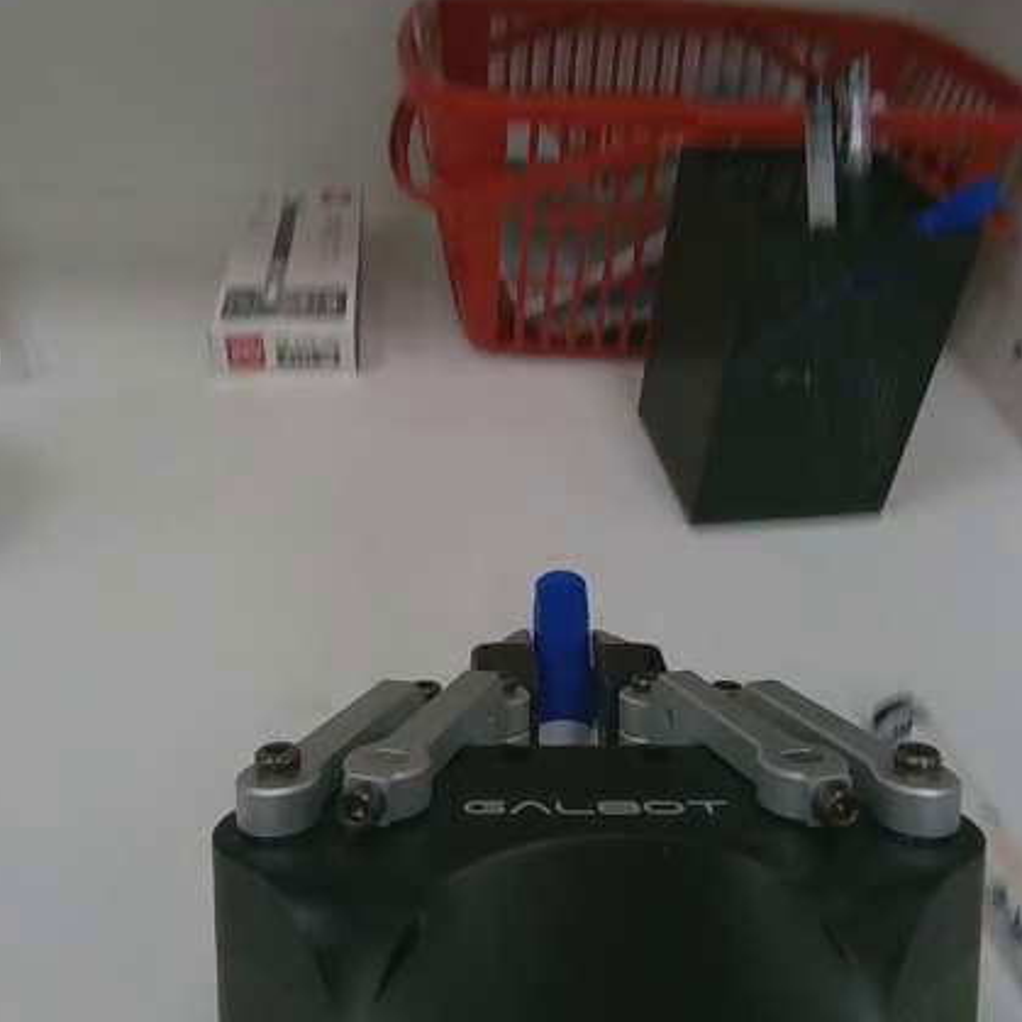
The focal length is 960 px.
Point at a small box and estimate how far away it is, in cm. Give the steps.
Location: (286, 315)
Edge pixels: (223, 281), (357, 281)
Size in the image = 357 - 223 = 134 px
Physical size ≈ 5.6 cm
Depth = focal length * physical size / size in the image = 960 * 5.6 / 134 = 40.1 cm
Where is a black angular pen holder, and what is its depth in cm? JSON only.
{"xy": [796, 332], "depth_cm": 28.6}
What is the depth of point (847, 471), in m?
0.321
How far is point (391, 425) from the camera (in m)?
0.366
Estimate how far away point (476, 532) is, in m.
0.319
